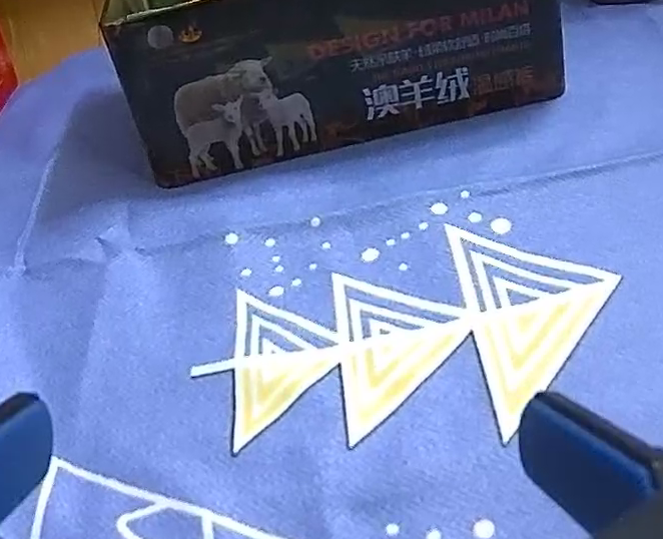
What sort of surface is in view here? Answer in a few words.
A blue cloth with printed patterns
Camera distance of the black tin box at pixel (x=338, y=59)? Roughly is fine. Say it as you would aloud.
Thirty-one centimetres.
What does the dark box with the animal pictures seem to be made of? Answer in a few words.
Possibly cardboard or thin metal
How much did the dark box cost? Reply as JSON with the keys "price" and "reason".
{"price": null, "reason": "The photo doesn't show what the box cost."}
